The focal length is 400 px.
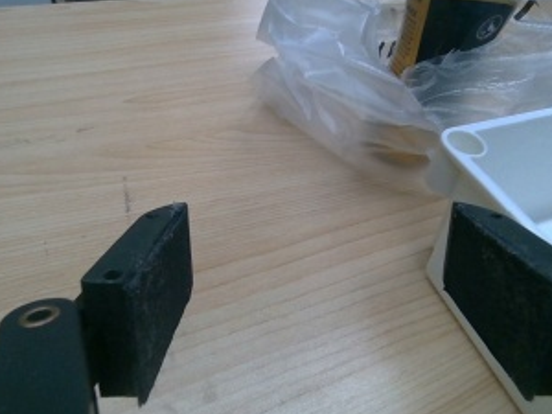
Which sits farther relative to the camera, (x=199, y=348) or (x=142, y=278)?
(x=199, y=348)

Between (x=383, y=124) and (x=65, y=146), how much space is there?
0.657 feet

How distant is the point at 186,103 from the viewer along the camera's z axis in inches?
11.79

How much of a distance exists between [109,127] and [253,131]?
0.099 metres

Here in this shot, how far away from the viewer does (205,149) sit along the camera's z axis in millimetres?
268

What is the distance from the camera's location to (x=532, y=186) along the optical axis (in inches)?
8.64

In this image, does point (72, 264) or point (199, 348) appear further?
point (72, 264)

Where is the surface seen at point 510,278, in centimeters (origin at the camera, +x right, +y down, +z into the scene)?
(4.6, 1.4, 7.8)

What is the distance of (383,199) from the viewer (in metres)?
0.250

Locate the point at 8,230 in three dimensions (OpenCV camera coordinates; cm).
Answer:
(-14.4, 1.3, 21.4)

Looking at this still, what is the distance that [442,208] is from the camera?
0.817 feet

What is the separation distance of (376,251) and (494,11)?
0.133 meters

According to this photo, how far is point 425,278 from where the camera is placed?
214 millimetres

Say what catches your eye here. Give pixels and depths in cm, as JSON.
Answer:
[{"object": "bag", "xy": [330, 87], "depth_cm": 20.3}, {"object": "bottle", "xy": [440, 28], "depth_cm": 20.2}]

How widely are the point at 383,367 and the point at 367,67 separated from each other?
14.1cm

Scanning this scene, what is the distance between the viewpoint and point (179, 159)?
0.852 ft

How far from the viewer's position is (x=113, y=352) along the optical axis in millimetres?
70
